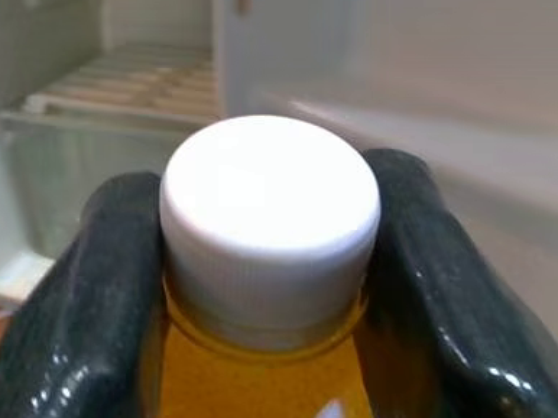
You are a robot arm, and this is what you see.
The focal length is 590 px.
<question>The point at column 363, row 289 or the point at column 112, row 310: which one is nearer the camera?</question>
<answer>Looks like the point at column 112, row 310.</answer>
<question>How far is the white cap at column 269, row 197 from me, looking through this camera?</question>
<answer>Roughly 7.1cm.</answer>
<question>i need the depth for the point at column 179, row 327</question>
<answer>I'd say 7.7cm.</answer>
<question>How far does the camera sit from the point at column 278, row 190?</question>
<answer>It's 7.3cm away.</answer>
<question>camera to the point at column 272, row 159 distance pls</question>
<answer>Roughly 7.7cm.</answer>
<question>what is distance of the point at column 395, row 214 to the camera</question>
<answer>About 7.4cm from the camera.</answer>
<question>For this image, determine the depth of the point at column 314, row 324.</question>
<answer>I'd estimate 7.4cm.</answer>
